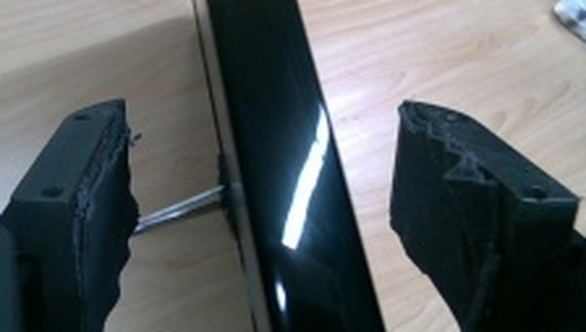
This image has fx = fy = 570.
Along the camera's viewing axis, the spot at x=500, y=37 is 523 mm out.
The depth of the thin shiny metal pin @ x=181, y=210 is 359 mm.
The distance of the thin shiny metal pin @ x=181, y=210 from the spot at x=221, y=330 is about 77 mm.
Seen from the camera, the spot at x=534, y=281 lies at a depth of 81 mm.
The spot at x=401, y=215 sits 109 mm from the camera.
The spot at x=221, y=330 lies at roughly 345 mm from the camera.
